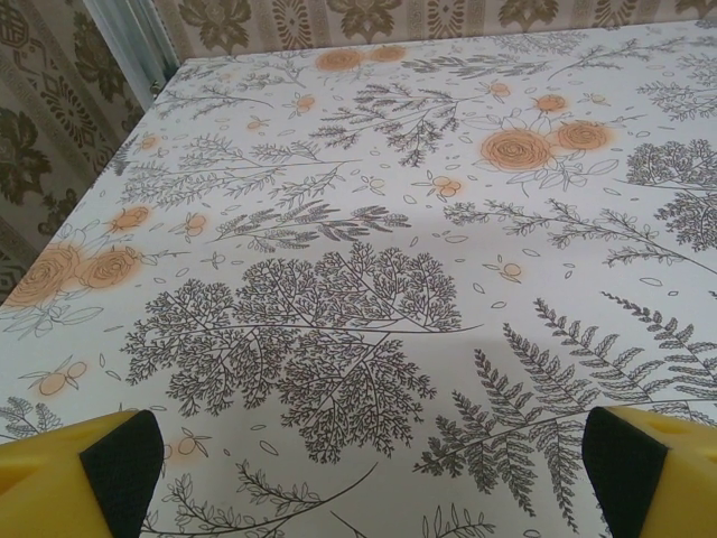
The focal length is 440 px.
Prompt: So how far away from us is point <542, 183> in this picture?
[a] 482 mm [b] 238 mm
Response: b

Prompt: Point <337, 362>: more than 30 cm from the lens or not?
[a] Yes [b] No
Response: b

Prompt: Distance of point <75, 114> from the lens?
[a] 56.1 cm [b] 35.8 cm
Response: b

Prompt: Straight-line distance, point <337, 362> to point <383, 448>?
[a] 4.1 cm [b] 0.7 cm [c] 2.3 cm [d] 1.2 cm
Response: a

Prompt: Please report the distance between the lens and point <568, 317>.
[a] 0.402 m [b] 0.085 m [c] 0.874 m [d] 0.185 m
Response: d

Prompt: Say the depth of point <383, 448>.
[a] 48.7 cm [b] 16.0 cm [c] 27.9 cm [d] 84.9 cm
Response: b

